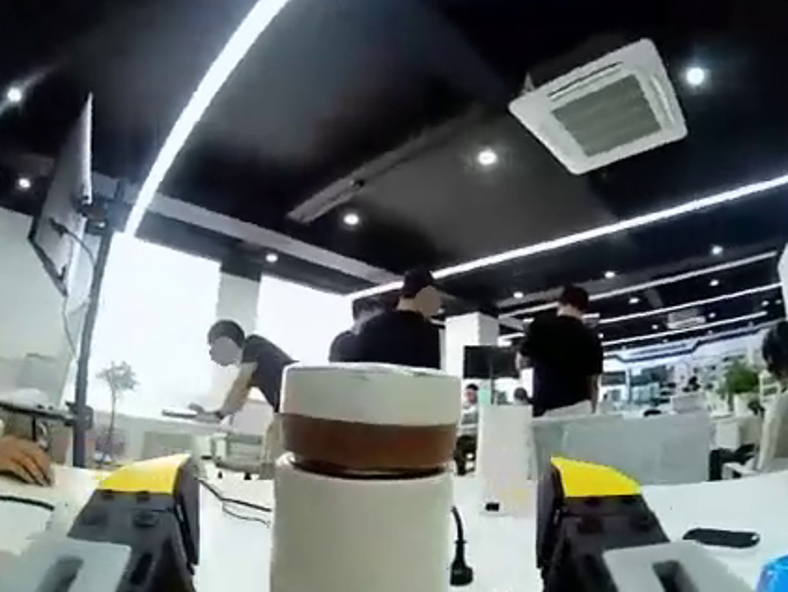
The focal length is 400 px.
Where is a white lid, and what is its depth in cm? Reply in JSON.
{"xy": [344, 393], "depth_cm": 10.9}
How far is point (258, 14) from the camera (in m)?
1.458
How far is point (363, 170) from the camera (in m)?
3.246
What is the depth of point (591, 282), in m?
4.948
